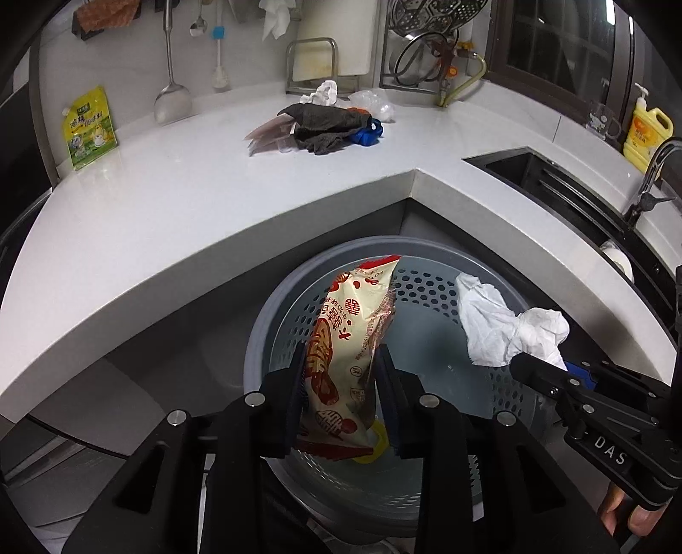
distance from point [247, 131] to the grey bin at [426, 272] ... 12.5 in.
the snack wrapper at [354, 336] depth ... 4.8 in.
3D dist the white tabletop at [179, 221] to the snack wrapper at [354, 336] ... 6.0 in.
